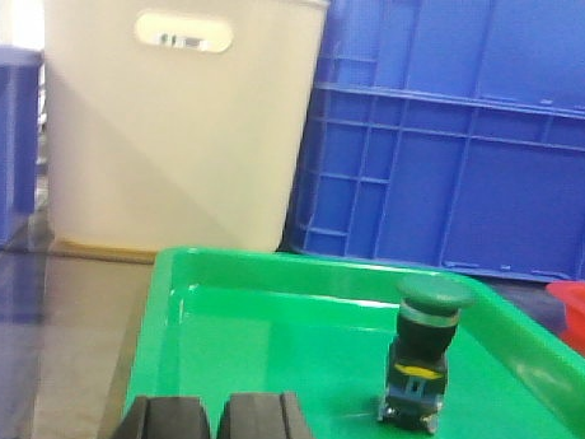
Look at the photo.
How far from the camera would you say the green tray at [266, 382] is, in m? About 0.362 metres
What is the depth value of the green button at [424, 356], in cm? About 31.3 centimetres
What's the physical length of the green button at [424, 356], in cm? About 8.0 centimetres
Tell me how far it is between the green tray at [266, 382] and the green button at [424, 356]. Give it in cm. About 9.1 centimetres
